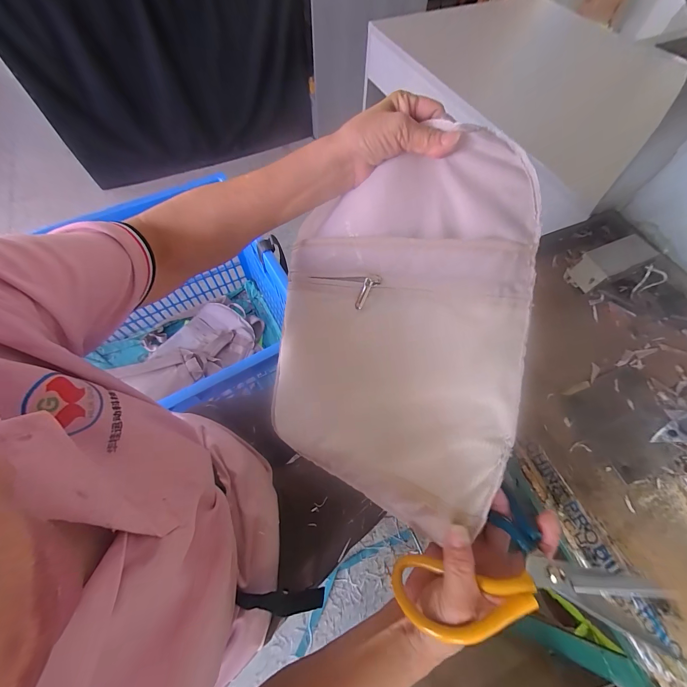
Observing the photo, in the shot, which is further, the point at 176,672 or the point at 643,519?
the point at 643,519

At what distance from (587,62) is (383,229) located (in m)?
1.83

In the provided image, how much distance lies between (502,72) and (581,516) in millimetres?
1770

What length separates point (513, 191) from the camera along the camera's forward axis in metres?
0.25

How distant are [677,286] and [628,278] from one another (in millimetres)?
61

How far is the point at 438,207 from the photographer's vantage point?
0.860ft

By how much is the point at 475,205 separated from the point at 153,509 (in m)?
0.36

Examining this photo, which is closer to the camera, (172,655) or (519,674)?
(172,655)

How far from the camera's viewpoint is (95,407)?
0.23 m

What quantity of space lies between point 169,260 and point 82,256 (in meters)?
0.08

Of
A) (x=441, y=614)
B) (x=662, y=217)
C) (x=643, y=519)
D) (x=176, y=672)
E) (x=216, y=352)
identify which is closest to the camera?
(x=176, y=672)

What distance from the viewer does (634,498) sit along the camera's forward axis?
30.0cm

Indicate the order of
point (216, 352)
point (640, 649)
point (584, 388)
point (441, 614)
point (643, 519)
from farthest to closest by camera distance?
point (216, 352) → point (584, 388) → point (643, 519) → point (640, 649) → point (441, 614)

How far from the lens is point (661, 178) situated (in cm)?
40.0

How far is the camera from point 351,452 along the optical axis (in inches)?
12.97

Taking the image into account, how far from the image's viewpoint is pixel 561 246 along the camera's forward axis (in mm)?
449

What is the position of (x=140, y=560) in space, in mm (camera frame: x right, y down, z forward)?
(-138, 148, 206)

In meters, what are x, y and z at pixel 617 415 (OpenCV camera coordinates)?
(0.304, 0.079, 0.335)

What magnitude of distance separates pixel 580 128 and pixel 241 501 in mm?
2217

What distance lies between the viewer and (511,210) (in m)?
0.25

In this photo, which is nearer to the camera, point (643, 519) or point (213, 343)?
point (643, 519)

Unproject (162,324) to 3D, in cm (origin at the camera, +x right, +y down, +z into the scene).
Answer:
(-74.5, -7.8, 124.0)

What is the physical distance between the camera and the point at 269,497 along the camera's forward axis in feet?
1.43
